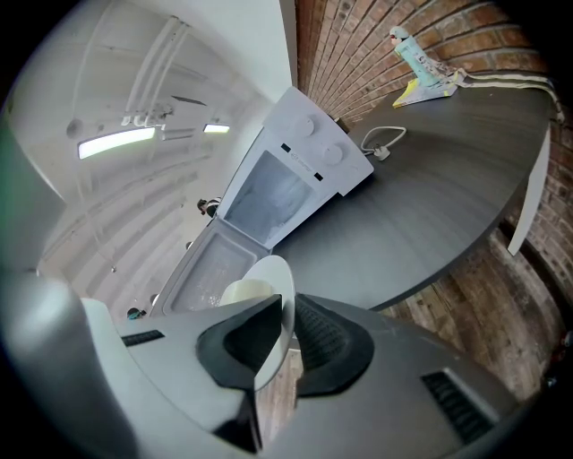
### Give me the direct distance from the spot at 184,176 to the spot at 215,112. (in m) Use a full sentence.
The actual distance between the spot at 184,176 and the spot at 215,112 is close to 2.606 meters.

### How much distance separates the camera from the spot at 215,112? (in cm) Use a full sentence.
The spot at 215,112 lies at roughly 255.5 centimeters from the camera.

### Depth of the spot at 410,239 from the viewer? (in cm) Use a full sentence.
In camera coordinates, the spot at 410,239 has a depth of 14.3 centimeters.

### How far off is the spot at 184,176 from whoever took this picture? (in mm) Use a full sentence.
The z-distance from the camera to the spot at 184,176 is 4002 millimeters.

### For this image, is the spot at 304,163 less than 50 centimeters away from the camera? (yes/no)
yes

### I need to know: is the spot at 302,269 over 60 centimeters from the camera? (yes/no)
no

